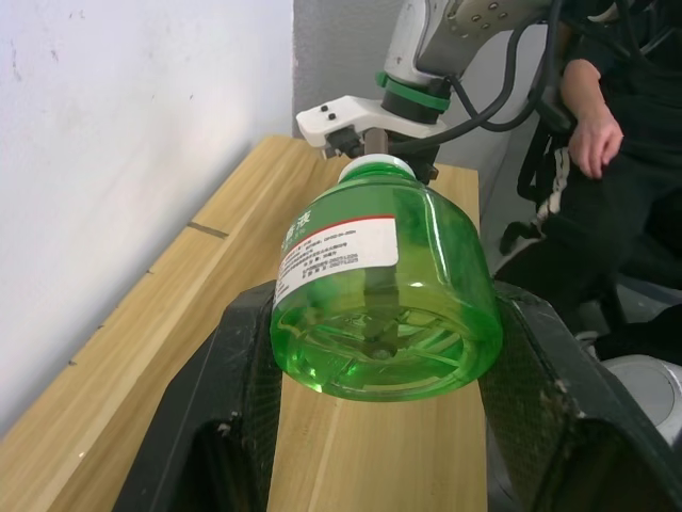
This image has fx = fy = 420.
<question>Which is the far one, the surface at (401,306) or the surface at (85,364)?</question>
<answer>The surface at (85,364).</answer>
<question>Which is the far one, the surface at (201,148) or the surface at (432,278)?</question>
<answer>The surface at (201,148).</answer>
<question>Which is the far one, the surface at (368,265) or the surface at (600,128)?</question>
<answer>The surface at (600,128).</answer>
<question>Please report the distance between the lens and the bottle located at (385,287).</question>
<answer>6.4cm.</answer>
